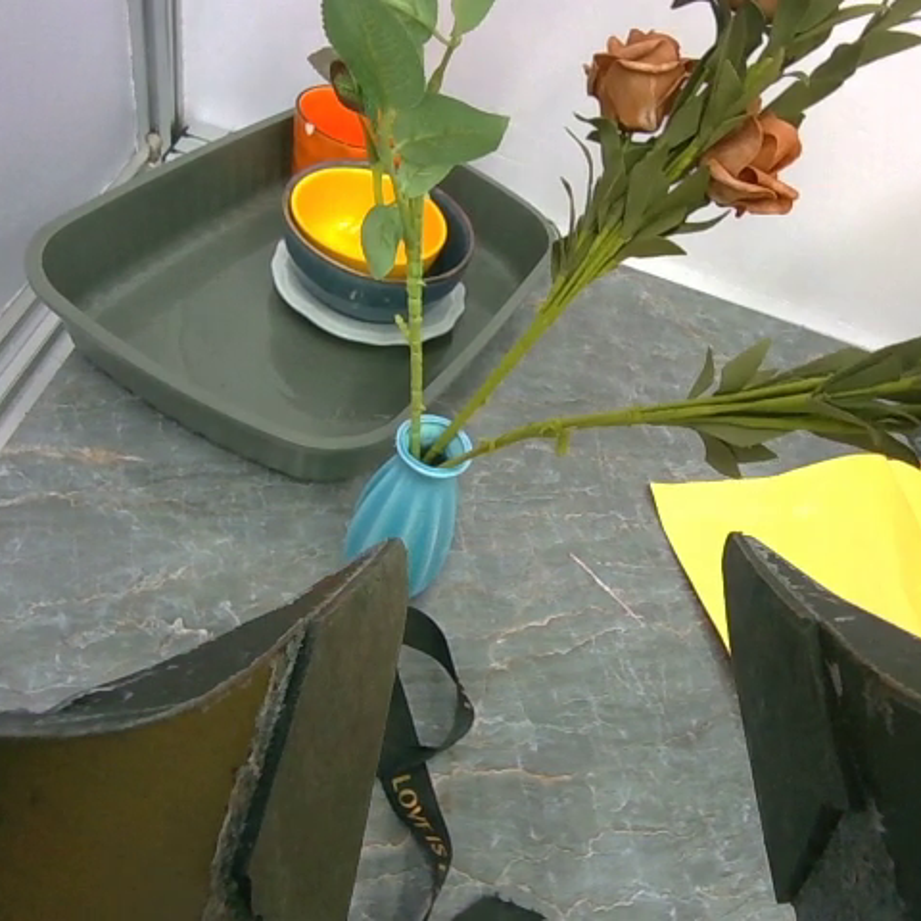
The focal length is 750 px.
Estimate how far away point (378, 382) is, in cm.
55.1
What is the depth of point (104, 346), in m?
0.42
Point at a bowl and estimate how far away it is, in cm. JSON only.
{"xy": [334, 192], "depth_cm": 56.4}
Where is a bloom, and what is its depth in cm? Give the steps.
Location: (636, 77)
Endpoints: (600, 54), (674, 99)
Apparent size = sqrt((674 - 600)^2 + (99 - 54)^2) = 87 px
True size: about 3.6 cm
Depth = focal length * true size / apparent size = 750 * 3.6 / 87 = 31.0 cm
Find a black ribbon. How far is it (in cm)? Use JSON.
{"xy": [405, 781], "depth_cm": 39.1}
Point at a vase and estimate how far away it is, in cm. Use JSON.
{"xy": [411, 497], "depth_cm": 37.9}
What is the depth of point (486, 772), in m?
0.41
